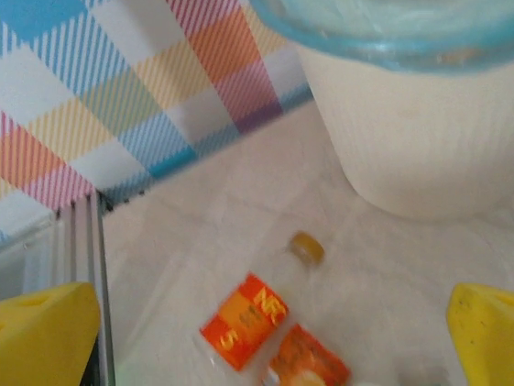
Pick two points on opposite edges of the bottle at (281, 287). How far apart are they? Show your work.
Physical size ≈ 15.6 cm
Endpoints: (210, 359), (322, 247)
Size in the image = √((322 − 210)² + (359 − 247)²) = 158 px
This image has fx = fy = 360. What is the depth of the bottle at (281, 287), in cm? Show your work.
Depth = focal length × physical size / size in the image = 360 × 15.6 / 158 = 35.5 cm
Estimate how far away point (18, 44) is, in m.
0.431
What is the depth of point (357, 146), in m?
0.341
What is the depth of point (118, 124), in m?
0.551
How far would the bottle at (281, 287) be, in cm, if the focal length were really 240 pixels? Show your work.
Depth = focal length × physical size / size in the image = 240 × 15.6 / 158 = 23.7 cm
